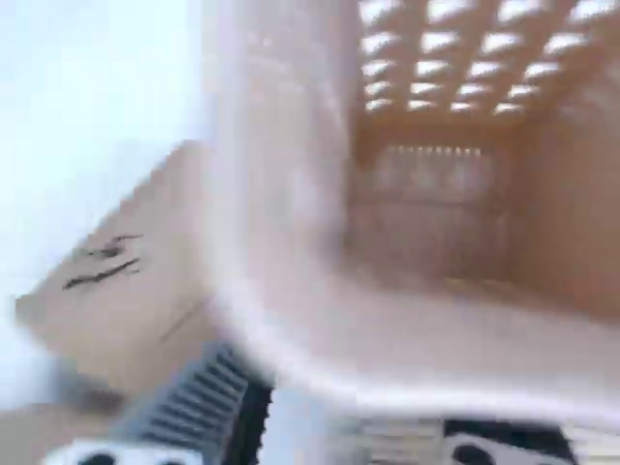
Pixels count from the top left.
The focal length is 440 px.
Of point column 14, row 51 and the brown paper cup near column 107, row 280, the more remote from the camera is point column 14, row 51.
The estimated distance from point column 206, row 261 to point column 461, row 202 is 5 inches.
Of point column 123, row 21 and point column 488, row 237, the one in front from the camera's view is point column 488, row 237.
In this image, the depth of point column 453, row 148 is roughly 8 inches.
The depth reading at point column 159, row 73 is 9 inches.
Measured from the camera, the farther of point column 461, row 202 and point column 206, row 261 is point column 461, row 202.
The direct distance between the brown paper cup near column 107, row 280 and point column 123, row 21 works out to 7 inches.
